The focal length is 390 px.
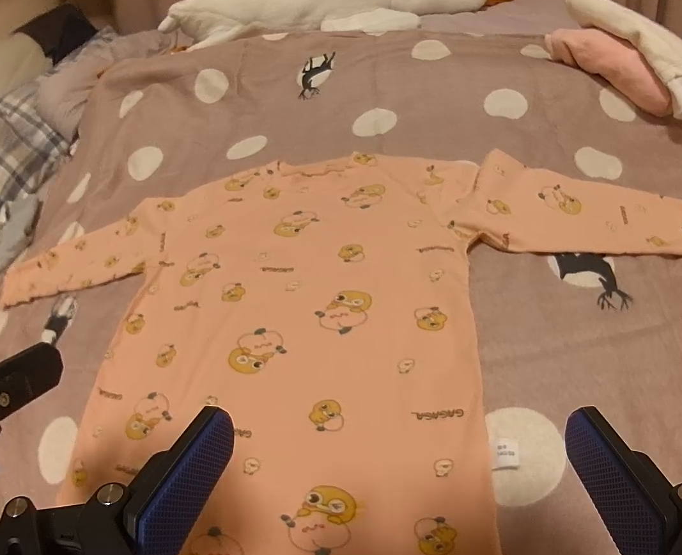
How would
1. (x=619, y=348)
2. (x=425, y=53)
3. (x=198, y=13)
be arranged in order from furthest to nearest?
(x=198, y=13) > (x=425, y=53) > (x=619, y=348)

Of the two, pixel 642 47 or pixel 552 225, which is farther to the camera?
pixel 642 47

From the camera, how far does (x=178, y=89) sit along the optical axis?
63.5 centimetres

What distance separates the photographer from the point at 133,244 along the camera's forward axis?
18.68 inches

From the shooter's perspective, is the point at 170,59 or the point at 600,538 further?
the point at 170,59

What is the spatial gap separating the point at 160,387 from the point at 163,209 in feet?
0.93

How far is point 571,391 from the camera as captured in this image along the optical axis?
0.771 feet

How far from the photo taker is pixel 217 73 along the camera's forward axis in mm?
629

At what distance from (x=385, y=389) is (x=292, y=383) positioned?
0.07m

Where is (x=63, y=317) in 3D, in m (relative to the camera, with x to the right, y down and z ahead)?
(-0.358, 0.044, 0.411)

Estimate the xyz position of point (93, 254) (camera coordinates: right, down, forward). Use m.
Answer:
(-0.360, -0.037, 0.488)

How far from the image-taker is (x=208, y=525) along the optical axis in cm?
21.8

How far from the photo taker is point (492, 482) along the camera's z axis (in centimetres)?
20.4

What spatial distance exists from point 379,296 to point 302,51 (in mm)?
546

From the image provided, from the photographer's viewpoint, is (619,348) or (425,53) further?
(425,53)

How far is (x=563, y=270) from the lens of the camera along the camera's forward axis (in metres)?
0.31

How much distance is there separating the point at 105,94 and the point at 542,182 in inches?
32.35

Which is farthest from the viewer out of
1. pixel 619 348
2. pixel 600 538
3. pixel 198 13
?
pixel 198 13

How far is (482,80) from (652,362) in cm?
49.0

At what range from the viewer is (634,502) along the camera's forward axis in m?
0.06

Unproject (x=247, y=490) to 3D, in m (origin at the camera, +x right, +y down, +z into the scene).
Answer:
(-0.068, 0.141, 0.234)

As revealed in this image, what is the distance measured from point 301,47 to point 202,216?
0.40 m

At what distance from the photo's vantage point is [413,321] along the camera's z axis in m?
0.30
